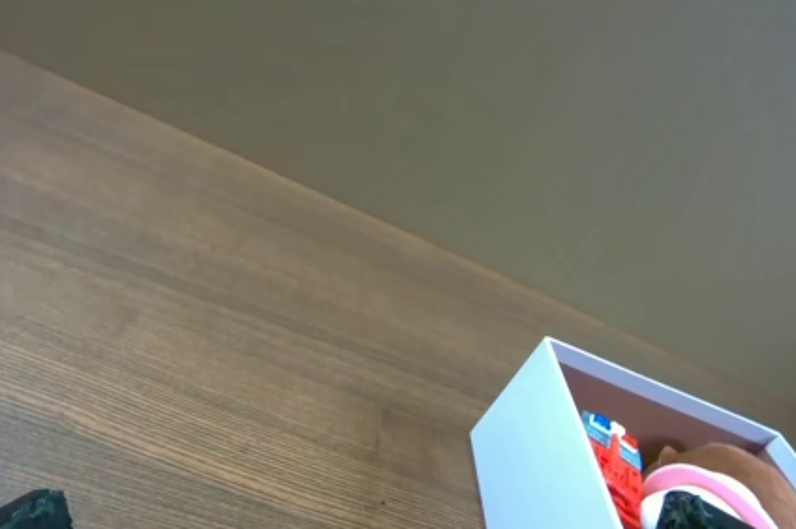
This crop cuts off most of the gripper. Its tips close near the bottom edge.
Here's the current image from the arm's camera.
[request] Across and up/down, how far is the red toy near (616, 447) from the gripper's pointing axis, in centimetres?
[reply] Right by 14.2 cm; down by 15.1 cm
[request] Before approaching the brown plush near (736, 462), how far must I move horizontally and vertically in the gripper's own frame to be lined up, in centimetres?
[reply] Right by 22.4 cm; down by 17.4 cm
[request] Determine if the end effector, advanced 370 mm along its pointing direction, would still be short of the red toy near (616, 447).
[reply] Nope
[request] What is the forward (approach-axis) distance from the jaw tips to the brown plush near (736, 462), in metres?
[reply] 0.216 m
